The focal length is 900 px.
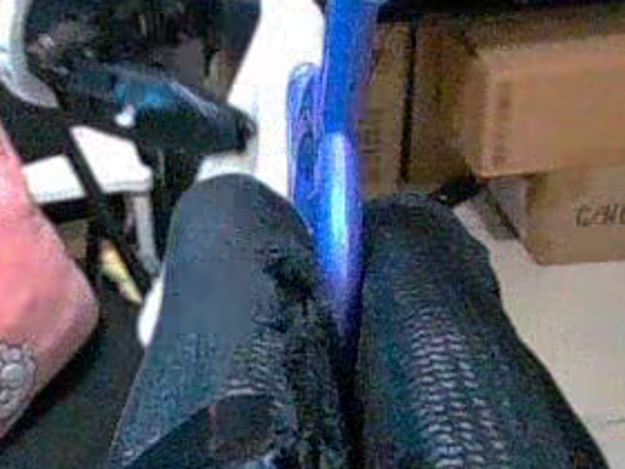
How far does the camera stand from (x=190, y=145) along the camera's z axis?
0.966 ft

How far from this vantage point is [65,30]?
0.336 meters

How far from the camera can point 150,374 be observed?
68mm

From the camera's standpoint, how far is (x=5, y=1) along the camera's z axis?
13.17 inches

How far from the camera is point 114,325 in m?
0.988

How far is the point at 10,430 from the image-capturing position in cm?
88.2

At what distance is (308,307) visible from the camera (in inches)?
2.84

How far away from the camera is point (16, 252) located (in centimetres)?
83.2

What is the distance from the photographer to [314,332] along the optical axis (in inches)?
2.79
